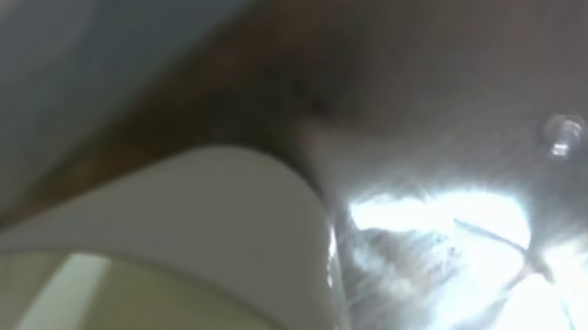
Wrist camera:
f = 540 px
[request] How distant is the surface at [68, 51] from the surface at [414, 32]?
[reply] 90 mm
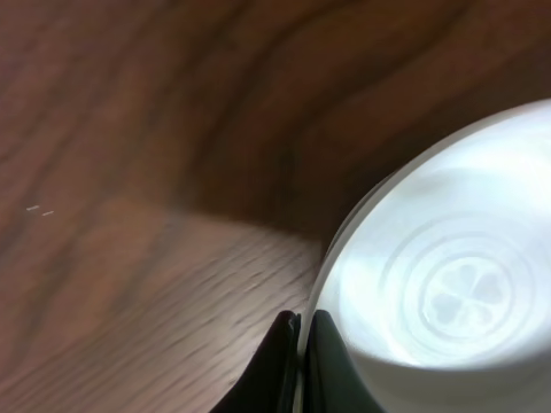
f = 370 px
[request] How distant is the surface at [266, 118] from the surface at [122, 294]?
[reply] 78 mm
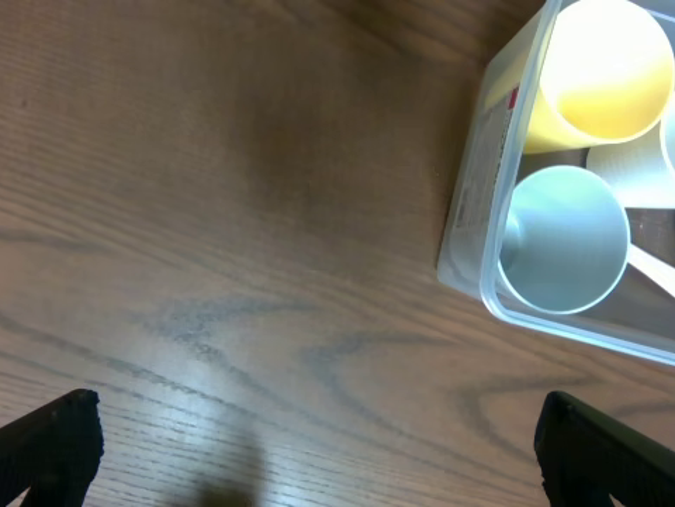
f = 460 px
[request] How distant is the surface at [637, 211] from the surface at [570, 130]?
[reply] 146 mm
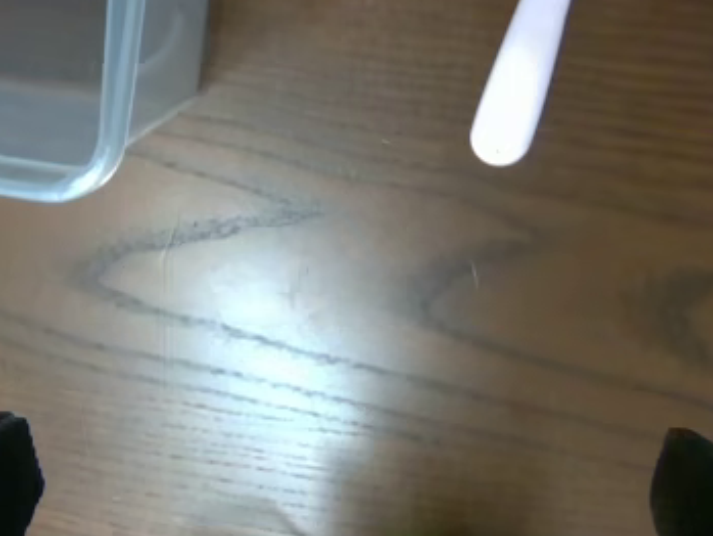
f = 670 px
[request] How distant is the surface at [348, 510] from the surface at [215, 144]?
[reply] 176 mm
